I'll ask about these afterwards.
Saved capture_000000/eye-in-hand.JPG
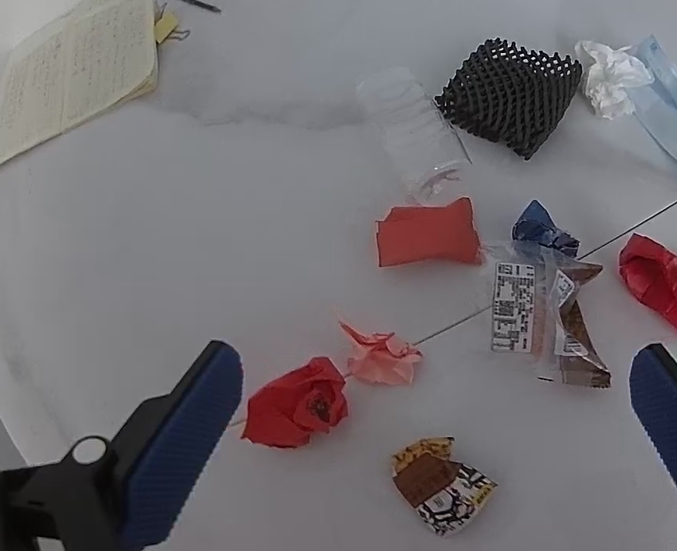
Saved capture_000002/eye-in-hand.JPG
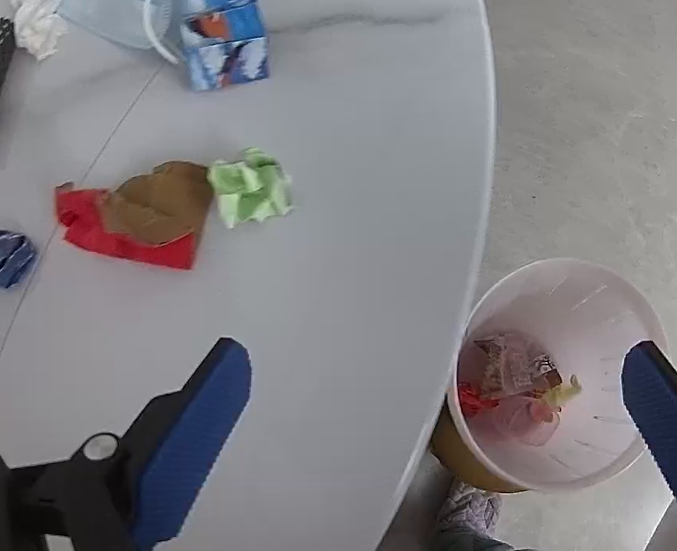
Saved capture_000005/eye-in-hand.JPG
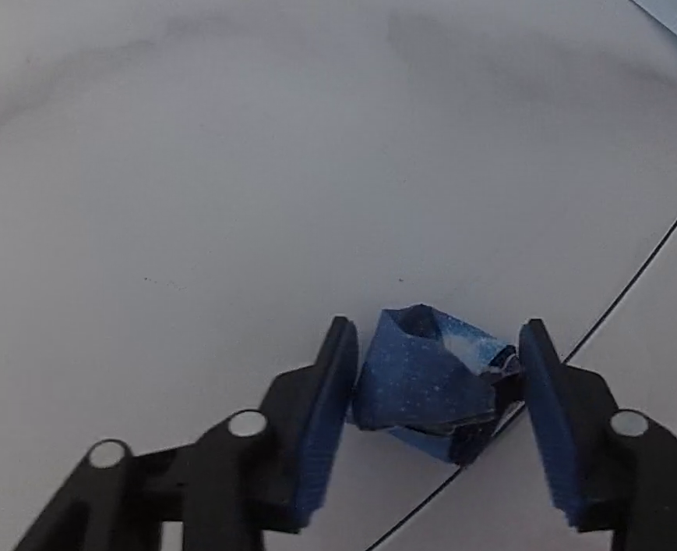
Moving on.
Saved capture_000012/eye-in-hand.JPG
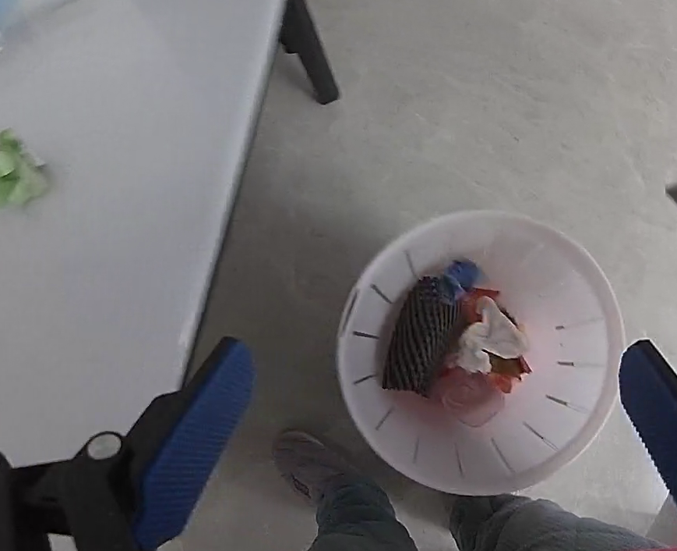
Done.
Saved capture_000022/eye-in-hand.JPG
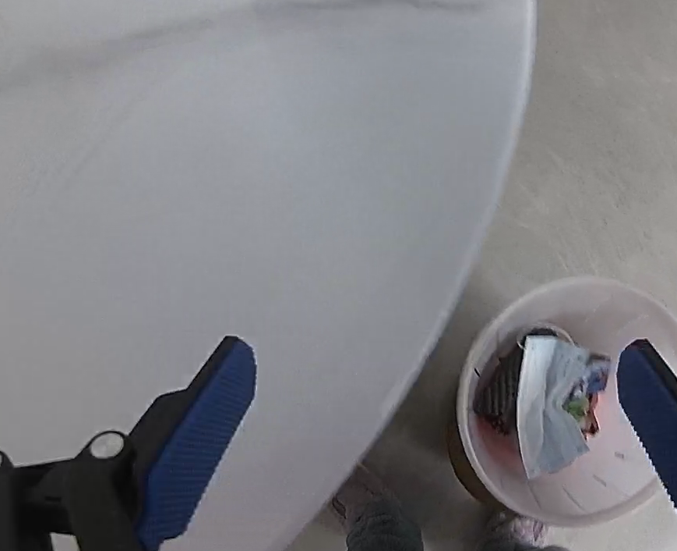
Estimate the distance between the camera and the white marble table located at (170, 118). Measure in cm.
~30.5 cm.
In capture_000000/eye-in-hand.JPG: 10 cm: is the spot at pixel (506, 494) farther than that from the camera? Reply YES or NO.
YES.
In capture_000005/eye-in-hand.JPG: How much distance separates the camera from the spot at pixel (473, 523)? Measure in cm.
~12.0 cm.
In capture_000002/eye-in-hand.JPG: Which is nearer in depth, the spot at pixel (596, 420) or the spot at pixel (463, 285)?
The spot at pixel (463, 285).
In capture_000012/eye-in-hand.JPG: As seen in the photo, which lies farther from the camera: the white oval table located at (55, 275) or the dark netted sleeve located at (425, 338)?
The dark netted sleeve.
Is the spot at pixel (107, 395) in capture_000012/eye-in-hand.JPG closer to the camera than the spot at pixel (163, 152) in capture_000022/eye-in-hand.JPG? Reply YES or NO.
YES.
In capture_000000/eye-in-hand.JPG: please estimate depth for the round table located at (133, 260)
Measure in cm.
~42.4 cm.
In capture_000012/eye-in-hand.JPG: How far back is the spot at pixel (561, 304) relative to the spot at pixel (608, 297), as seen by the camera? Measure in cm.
~8.8 cm.
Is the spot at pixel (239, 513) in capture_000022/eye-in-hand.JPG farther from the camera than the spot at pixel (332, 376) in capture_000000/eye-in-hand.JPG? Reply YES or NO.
NO.
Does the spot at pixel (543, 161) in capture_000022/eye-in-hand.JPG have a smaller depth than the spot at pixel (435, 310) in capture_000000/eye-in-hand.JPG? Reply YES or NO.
NO.
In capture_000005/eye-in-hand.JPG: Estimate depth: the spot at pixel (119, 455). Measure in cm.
~7.7 cm.
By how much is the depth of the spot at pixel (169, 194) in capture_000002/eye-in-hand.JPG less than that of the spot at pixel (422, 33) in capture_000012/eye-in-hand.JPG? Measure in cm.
76.1 cm.
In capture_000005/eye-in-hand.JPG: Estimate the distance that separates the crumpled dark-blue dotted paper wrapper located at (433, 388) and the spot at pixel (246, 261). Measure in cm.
~6.9 cm.
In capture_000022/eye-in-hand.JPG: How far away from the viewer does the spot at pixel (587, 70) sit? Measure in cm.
~106.9 cm.
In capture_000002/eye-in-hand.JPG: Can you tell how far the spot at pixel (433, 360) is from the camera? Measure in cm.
~23.5 cm.
